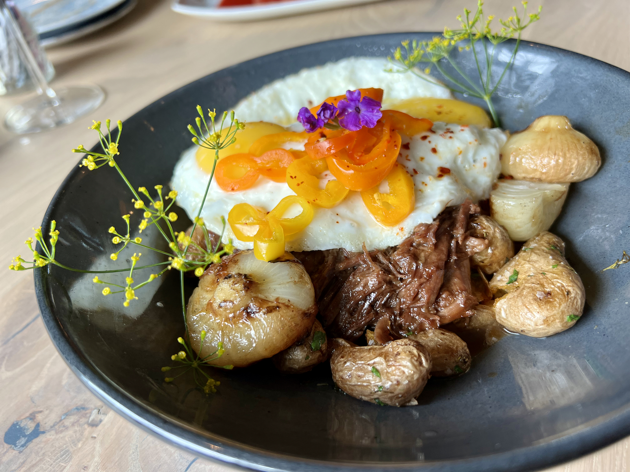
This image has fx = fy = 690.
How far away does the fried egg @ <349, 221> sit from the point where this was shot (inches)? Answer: 8.8 inches.
